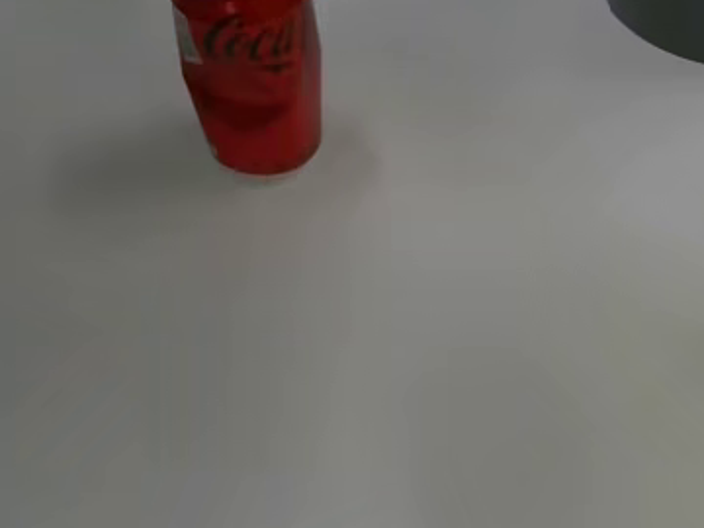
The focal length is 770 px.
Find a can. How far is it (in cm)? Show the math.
Location: (247, 47)
Opposite edges: (181, 58), (318, 36)
Size in the image = √((318 − 181)² + (58 − 36)²) = 139 px
Physical size ≈ 6.9 cm
Distance = focal length × physical size / size in the image = 770 × 6.9 / 139 = 38.2 cm
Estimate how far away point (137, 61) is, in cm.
49.2
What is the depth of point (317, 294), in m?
0.394
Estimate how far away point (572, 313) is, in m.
0.390
